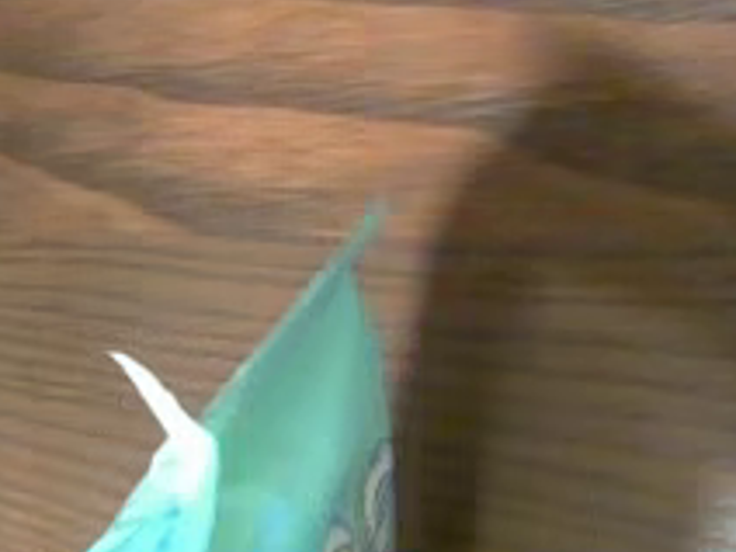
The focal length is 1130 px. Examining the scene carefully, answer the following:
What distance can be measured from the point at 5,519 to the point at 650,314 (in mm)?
128

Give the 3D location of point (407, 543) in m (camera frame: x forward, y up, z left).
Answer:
(0.156, -0.037, -0.005)

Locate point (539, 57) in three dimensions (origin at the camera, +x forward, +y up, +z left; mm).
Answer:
(145, 26, -19)

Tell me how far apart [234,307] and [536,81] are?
56 millimetres

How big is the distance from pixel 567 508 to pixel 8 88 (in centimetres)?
12.4

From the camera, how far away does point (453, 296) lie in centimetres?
15.2

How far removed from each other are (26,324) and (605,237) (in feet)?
0.354

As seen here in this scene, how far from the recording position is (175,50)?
0.178 meters

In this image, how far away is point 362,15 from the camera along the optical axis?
0.159 metres

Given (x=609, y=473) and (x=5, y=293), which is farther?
(x=5, y=293)

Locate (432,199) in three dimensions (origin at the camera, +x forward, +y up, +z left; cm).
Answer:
(15.3, 1.0, -0.7)

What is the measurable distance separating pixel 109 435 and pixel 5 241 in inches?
1.70

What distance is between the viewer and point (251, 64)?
0.556 ft

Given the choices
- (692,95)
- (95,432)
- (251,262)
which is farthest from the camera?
(95,432)

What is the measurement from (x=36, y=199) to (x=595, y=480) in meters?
0.110

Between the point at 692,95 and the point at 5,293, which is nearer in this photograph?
the point at 692,95

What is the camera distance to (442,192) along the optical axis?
0.152 metres

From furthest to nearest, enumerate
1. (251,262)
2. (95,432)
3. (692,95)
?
1. (95,432)
2. (251,262)
3. (692,95)

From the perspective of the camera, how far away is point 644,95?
0.138m

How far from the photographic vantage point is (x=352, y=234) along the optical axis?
0.159 m

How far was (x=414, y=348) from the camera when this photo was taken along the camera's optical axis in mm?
155

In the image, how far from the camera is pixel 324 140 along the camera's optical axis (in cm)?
16.3

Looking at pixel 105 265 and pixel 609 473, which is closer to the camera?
pixel 609 473
